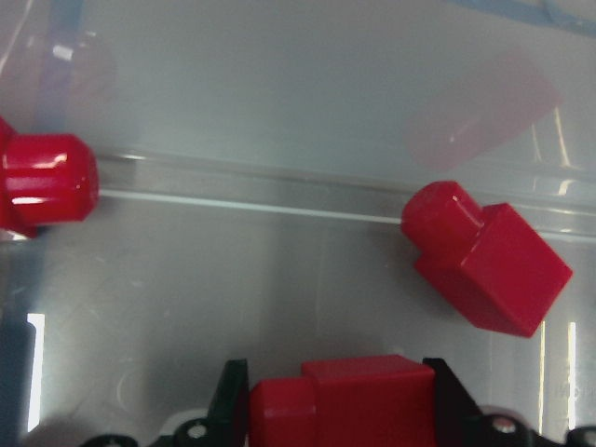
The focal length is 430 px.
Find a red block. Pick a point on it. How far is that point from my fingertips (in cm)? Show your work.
Where the fingertips would meet: at (333, 380), depth ≈ 16.0 cm
Red block: at (482, 258), depth ≈ 14.6 cm
Forward = object depth - fingertip depth = 14.6 - 16.0 = -1.4 cm
Right of the fingertips ≈ 4.9 cm
Down from the fingertips ≈ -4.6 cm
Total distance = sqrt(forward^2 + right^2 + down^2) = sqrt((-1.4)^2 + 4.9^2 + (-4.6)^2) = 6.9 cm
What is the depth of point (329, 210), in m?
0.170
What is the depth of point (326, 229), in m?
0.169
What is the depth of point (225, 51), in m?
0.169
